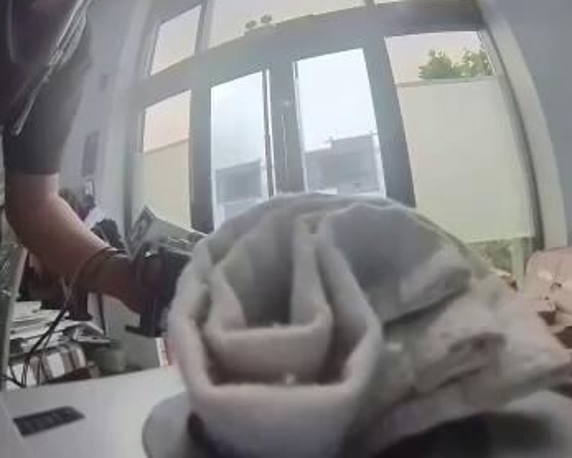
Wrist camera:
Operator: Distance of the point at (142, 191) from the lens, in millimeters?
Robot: The camera is 2425 millimeters from the point at (142, 191).
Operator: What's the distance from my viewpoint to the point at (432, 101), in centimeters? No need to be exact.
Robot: 153 centimeters, roughly.
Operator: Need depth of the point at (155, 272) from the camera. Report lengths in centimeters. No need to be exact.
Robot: Maybe 27 centimeters.
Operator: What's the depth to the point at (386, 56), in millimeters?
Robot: Estimated at 1616 millimeters.
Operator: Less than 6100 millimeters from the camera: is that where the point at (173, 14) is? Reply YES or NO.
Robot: YES
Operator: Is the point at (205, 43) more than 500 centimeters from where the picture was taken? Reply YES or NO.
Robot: NO
